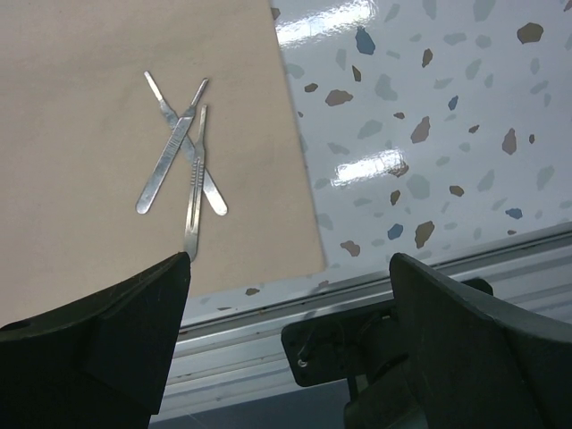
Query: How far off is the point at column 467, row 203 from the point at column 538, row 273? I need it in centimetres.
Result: A straight line from the point at column 538, row 273 to the point at column 467, row 203 would be 10.1 cm long.
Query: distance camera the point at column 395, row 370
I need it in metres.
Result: The point at column 395, row 370 sits 0.231 m from the camera.
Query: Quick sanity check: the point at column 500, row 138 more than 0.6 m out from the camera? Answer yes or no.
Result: no
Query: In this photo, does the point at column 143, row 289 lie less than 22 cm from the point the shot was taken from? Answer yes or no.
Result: yes
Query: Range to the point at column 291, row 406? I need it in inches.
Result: The distance between the lens and the point at column 291, row 406 is 14.5 in.
